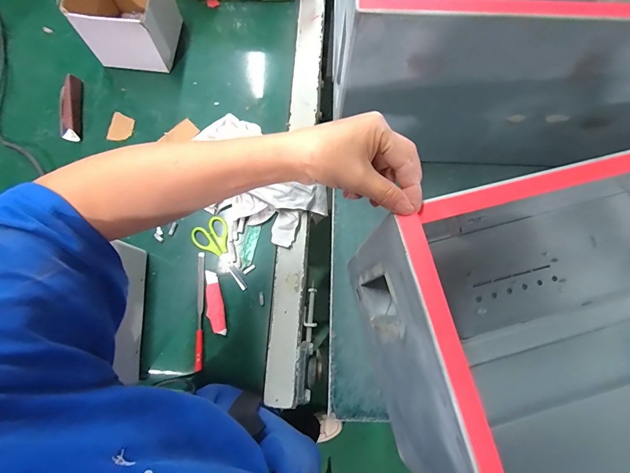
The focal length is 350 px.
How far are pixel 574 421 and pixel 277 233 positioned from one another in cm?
56.0

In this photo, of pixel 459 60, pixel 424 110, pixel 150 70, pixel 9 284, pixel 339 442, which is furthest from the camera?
pixel 339 442

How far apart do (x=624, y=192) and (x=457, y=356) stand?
60.1 cm

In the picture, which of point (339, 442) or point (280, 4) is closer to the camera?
point (280, 4)

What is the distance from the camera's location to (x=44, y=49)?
0.686 m

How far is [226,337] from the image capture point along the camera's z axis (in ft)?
1.795

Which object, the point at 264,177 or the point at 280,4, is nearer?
the point at 264,177

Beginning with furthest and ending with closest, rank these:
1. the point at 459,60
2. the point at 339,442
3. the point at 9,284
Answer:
the point at 339,442 → the point at 459,60 → the point at 9,284

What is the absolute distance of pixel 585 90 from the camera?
0.436 metres

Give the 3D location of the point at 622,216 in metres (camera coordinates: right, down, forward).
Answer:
(0.556, -0.036, 0.634)

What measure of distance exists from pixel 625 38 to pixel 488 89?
12.6 cm

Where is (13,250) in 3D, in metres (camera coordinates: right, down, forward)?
(-0.193, 0.009, 0.224)

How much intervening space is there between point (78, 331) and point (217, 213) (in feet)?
1.167

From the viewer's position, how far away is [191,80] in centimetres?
65.0

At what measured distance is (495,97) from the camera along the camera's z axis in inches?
17.49

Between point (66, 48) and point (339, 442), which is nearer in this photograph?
point (66, 48)

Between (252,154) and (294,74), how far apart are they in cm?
46.6

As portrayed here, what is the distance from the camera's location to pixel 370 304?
1.626ft

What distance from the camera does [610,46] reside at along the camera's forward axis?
0.362 meters

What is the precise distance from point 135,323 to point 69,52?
55.8 cm

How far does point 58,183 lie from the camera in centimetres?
25.9

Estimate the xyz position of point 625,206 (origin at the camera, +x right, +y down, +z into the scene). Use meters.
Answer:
(0.557, -0.053, 0.628)

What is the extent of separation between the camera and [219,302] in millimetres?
551
